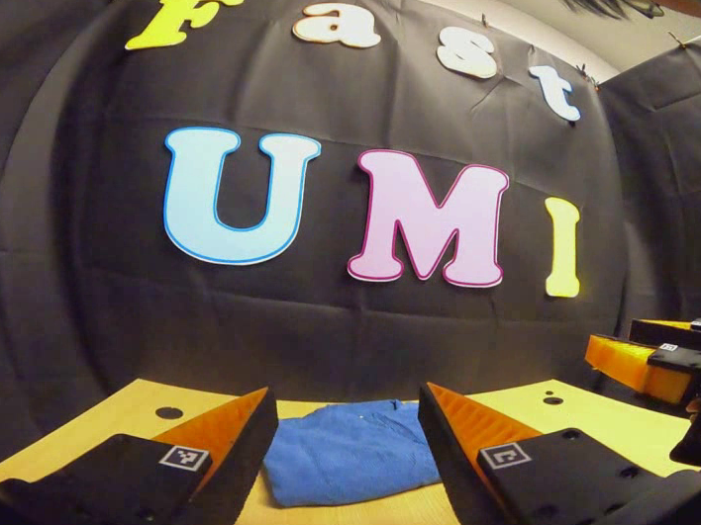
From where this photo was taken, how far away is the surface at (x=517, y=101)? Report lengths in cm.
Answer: 66.9 cm
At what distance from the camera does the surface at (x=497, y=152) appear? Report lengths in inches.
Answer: 26.0 in
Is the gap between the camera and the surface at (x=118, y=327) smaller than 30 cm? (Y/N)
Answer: N
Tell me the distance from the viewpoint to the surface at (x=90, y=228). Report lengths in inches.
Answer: 20.9 in
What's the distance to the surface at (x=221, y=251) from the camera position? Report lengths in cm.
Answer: 57.6 cm
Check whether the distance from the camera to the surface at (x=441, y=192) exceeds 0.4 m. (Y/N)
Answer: Y
